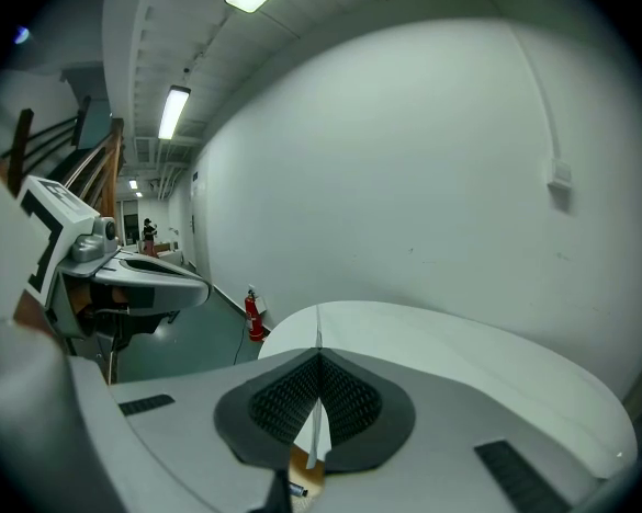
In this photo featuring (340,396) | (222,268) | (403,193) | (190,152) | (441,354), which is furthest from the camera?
(190,152)

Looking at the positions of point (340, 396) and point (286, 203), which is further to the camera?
point (286, 203)

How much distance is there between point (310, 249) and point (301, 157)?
1.790ft

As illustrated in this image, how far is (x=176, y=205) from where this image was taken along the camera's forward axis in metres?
3.806

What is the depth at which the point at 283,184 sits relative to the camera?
1012 millimetres

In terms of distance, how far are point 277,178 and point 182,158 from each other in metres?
3.375

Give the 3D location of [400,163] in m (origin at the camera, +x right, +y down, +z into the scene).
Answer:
(0.316, -0.377, 0.591)

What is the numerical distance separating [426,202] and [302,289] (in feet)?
2.654

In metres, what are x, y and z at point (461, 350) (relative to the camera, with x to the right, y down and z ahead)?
(0.402, 0.260, 0.344)

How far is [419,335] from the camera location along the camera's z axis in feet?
1.387

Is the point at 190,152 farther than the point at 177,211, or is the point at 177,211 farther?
the point at 177,211

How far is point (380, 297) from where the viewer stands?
2.332 feet

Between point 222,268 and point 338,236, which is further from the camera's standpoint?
point 222,268

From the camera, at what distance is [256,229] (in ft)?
4.150

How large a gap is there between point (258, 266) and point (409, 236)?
1.125 m

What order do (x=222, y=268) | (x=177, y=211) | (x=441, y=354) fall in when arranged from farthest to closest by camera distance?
1. (x=177, y=211)
2. (x=222, y=268)
3. (x=441, y=354)

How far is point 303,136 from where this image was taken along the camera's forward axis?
86.5 centimetres

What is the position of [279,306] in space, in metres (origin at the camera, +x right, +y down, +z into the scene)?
(-0.317, 0.377, 1.200)

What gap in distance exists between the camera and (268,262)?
3.981 ft

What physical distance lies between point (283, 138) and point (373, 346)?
1.231m

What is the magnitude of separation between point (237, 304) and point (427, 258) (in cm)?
186.8

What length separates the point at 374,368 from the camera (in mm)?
77

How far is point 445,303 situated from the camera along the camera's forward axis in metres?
0.542
